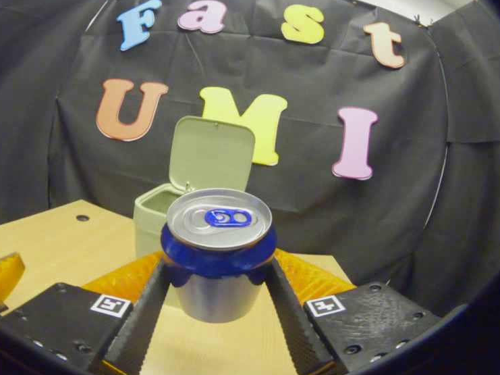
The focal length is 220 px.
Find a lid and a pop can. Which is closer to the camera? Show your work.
Lid: pixel (213, 144), depth ≈ 50.6 cm
Pop can: pixel (219, 237), depth ≈ 9.5 cm
Comparison: 9.5 < 50.6
Answer: pop can
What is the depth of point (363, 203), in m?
0.687
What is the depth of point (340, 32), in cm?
69.6
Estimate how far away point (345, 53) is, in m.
0.702
